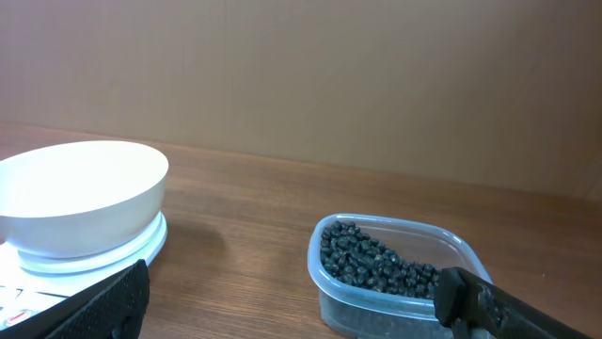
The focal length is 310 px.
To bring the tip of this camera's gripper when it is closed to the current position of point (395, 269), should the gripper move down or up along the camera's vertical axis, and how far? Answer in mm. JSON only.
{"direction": "down", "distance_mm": 65}

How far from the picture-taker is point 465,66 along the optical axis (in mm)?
537

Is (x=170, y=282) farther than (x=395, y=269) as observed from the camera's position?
Yes

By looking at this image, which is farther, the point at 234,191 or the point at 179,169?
the point at 179,169

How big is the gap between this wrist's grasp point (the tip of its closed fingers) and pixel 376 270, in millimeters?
209

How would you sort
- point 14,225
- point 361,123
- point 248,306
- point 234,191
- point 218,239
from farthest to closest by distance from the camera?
point 361,123, point 234,191, point 218,239, point 248,306, point 14,225

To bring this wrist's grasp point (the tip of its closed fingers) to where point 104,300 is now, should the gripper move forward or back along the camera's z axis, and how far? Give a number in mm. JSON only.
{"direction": "back", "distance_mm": 21}

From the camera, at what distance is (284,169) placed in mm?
596

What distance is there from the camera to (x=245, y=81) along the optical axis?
590mm

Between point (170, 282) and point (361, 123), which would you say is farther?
point (361, 123)

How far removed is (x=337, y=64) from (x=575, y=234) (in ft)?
1.578

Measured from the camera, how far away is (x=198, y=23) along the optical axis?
556 mm

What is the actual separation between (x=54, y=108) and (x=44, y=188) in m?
0.432

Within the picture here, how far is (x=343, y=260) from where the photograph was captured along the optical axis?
11.08 inches

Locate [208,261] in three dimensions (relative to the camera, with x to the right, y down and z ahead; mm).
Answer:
(-105, 108, 356)

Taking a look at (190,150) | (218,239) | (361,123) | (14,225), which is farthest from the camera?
(190,150)

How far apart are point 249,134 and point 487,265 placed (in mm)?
466

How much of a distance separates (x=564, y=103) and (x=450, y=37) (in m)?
0.245

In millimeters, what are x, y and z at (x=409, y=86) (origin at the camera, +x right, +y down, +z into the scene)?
(206, -152, 561)

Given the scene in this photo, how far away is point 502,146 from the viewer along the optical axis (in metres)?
0.587

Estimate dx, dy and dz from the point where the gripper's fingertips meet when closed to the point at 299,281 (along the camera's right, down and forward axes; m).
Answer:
(0.002, 0.091, 0.247)

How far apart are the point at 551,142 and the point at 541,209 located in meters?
0.132

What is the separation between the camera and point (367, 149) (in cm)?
62.0

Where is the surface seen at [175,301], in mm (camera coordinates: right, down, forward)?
(-121, 132, 301)

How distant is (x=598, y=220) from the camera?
1.745 feet

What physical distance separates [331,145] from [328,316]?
38.9cm

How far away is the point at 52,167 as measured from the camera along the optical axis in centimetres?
34.8
